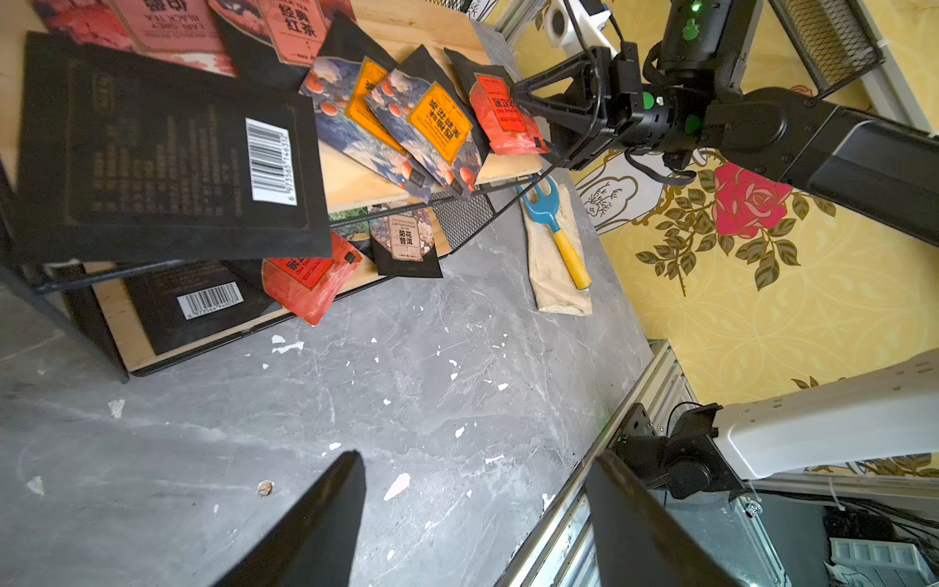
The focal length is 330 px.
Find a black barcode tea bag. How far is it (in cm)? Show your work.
Position in the image: (167, 152)
Edges: (169, 259), (179, 66)
Size in the image = √((179 − 169)² + (259 − 66)²) = 193 px
True size ≈ 7.7 cm
Distance from the camera = focal length × true size / size in the image = 330 × 7.7 / 193 = 13.2 cm
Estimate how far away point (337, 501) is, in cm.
7.7
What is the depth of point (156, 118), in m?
0.122
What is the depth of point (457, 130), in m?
0.225
